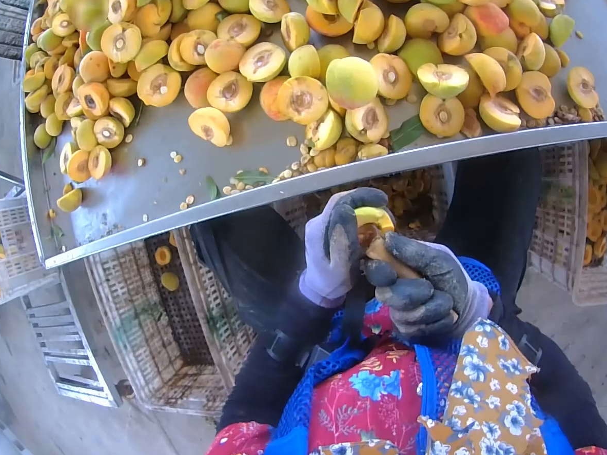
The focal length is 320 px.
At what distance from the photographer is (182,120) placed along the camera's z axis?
453mm

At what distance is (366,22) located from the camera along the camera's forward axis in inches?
13.02

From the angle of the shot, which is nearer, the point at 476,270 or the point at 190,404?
the point at 476,270

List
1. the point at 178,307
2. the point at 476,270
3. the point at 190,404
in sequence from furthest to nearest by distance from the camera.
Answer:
the point at 178,307
the point at 190,404
the point at 476,270

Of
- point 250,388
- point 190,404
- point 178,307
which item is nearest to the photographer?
point 250,388

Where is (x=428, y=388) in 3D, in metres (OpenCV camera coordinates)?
(0.098, 0.122, 0.205)

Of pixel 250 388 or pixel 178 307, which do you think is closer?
pixel 250 388

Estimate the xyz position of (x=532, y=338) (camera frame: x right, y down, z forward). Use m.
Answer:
(0.255, 0.116, 0.262)

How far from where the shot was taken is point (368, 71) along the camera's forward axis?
323 mm

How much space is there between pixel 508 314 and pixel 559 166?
1.670 ft

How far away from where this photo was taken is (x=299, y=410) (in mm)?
239

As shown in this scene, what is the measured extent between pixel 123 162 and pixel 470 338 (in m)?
0.573

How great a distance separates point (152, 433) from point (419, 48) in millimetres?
1713

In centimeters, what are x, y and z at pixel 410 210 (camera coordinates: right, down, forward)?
(25.2, -4.3, 71.4)

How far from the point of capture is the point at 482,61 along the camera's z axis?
29.6 cm

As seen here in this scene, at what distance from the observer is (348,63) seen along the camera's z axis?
1.038 feet

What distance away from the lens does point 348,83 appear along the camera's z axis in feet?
1.029

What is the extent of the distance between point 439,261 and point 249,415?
27.0 cm

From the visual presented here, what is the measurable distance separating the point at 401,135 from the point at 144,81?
393mm

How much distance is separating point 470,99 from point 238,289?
0.451 meters

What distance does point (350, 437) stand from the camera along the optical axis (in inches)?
8.57

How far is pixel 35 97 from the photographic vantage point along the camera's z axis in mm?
479

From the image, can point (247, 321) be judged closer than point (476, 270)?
No
